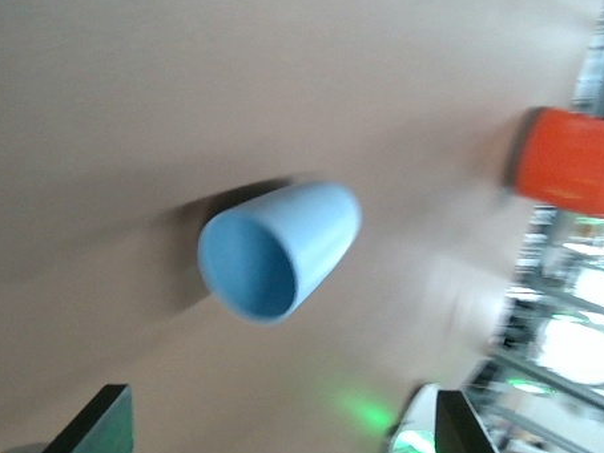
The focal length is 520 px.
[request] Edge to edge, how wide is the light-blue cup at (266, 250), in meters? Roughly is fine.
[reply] 0.07 m
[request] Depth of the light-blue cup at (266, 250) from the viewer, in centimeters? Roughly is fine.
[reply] 36 cm
